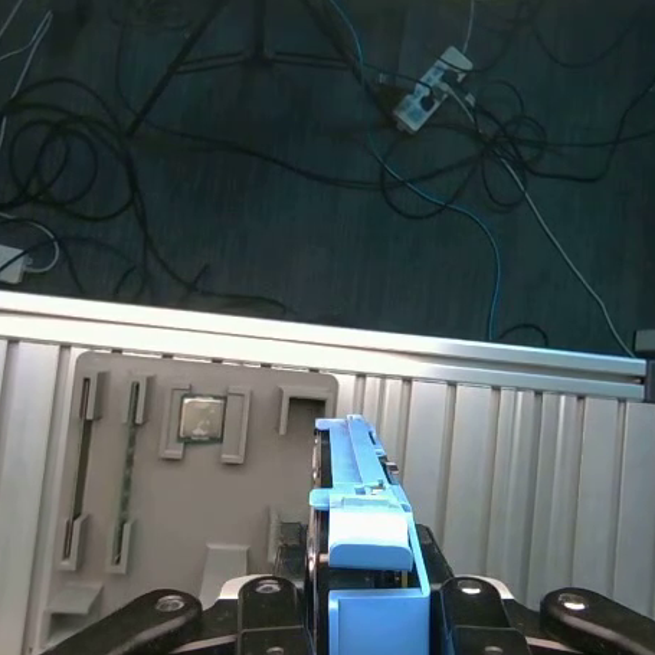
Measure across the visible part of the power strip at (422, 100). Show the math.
True size ≈ 24.0 cm
Endpoints: (400, 126), (463, 55)
Size in the image = sqrt((463 - 400)^2 + (126 - 55)^2) = 95 px
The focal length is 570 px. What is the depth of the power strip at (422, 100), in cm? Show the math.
Distance = focal length * true size / size in the image = 570 * 24.0 / 95 = 144.0 cm
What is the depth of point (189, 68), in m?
1.30
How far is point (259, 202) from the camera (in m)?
1.31
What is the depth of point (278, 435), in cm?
45.7
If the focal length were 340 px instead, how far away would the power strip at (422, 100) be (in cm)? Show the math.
Distance = focal length * true size / size in the image = 340 * 24.0 / 95 = 85.9 cm
